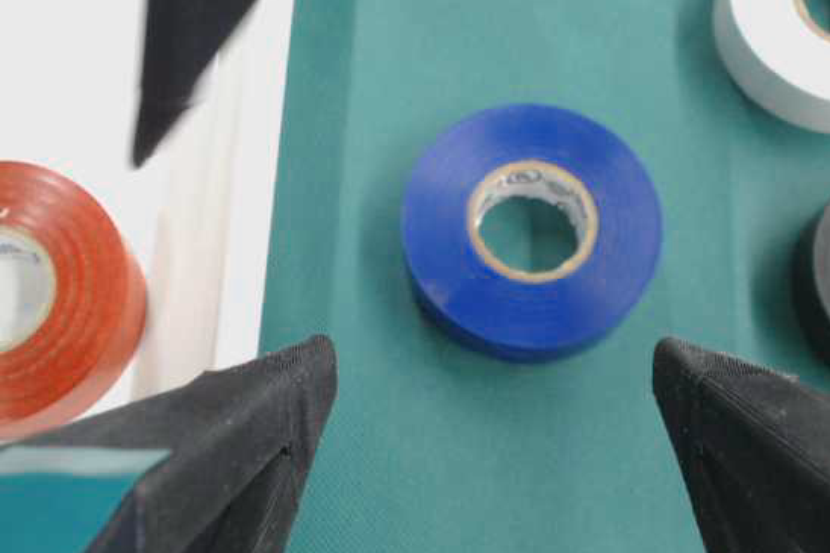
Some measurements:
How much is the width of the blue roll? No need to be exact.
73 mm
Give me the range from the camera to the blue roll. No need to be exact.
262 mm
